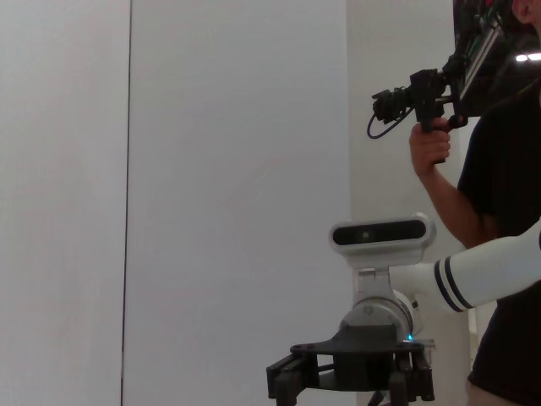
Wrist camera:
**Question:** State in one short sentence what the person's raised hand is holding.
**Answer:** The hand is gripping the handle of a black camera rig.

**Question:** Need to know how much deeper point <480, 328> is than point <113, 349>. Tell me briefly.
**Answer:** Looks like 0.711 m.

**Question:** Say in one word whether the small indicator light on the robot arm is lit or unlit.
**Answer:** Lit.

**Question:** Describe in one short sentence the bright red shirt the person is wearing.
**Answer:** The person's shirt is black, not bright red.

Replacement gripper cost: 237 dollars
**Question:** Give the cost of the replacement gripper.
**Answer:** 237 dollars

